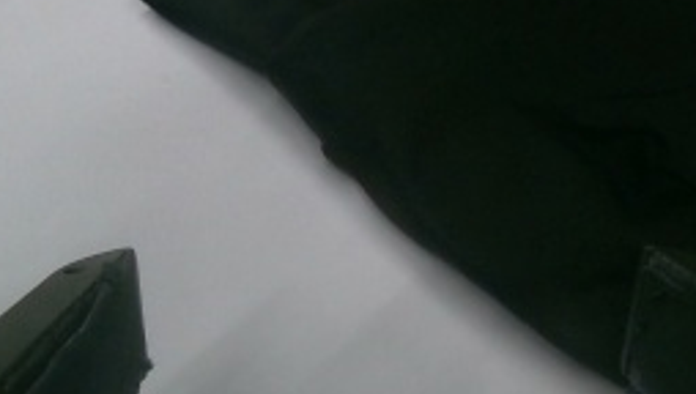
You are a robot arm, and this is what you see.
distant one of pixel (648, 6), pixel (431, 242): pixel (648, 6)
more remote of pixel (475, 113) and pixel (601, 15): pixel (601, 15)
pixel (327, 39) camera depth (mm): 158
depth at pixel (89, 214) (mm): 140
d(pixel (648, 6), pixel (53, 162)) (mm): 172
measured depth of pixel (53, 162) (mm): 147
